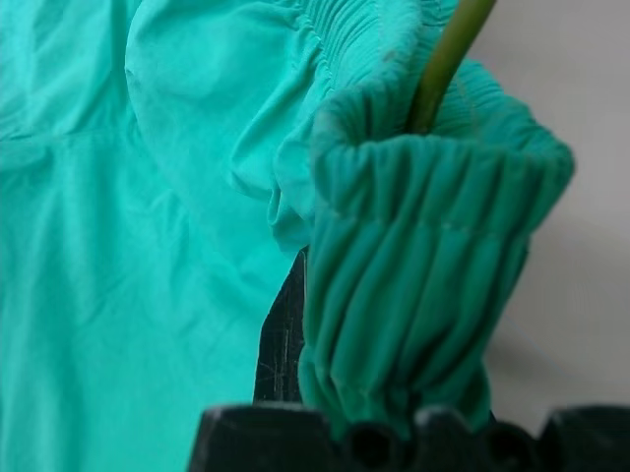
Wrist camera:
The distance of the surface at [300, 336] from the surface at [284, 286] is about 1.4 cm.
The depth of the surface at [479, 226] is 7.2 cm.
The surface at [456, 225] lies at a distance from the surface at [429, 397] of about 3.3 cm.
